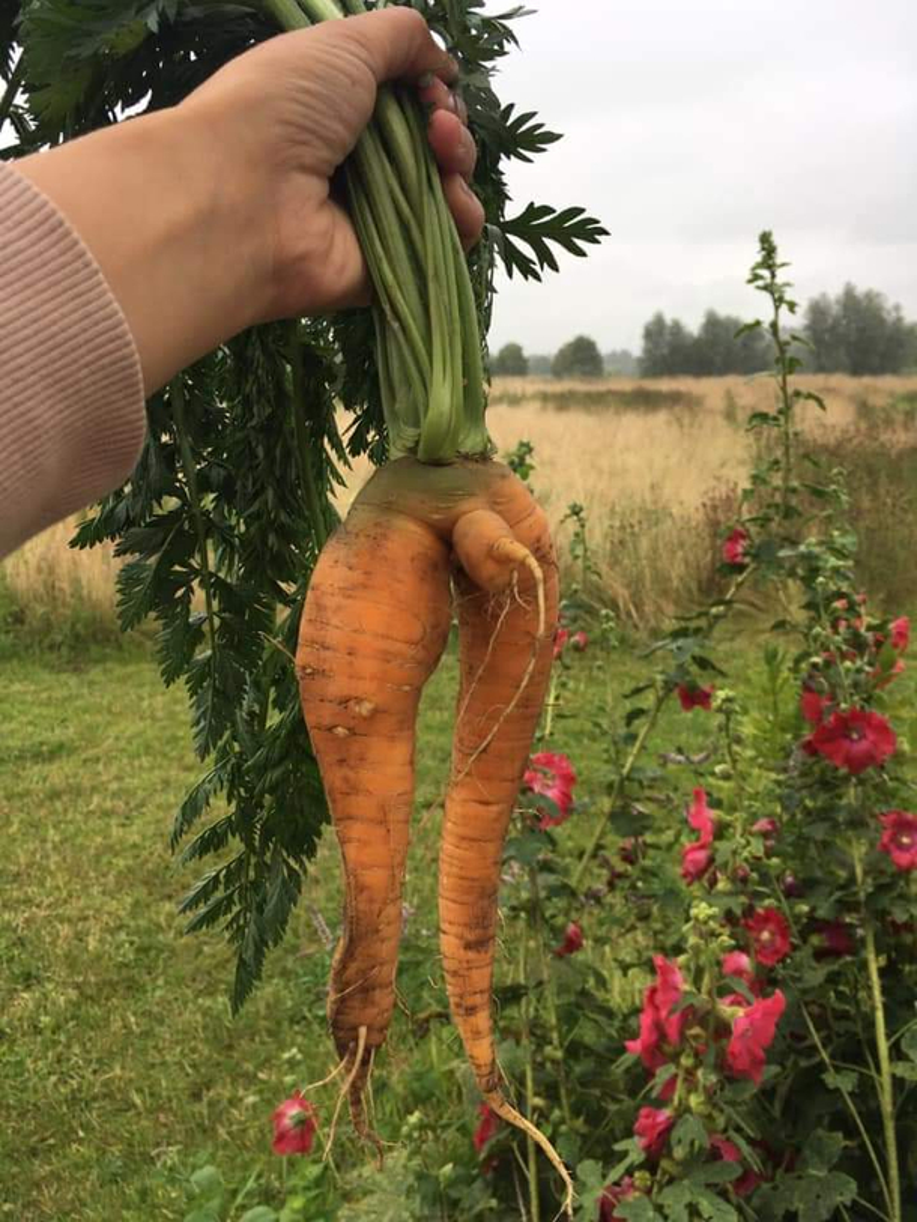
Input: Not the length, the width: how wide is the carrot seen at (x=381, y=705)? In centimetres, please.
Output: 6.1
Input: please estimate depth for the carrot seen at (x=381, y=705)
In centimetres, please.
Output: 46.5
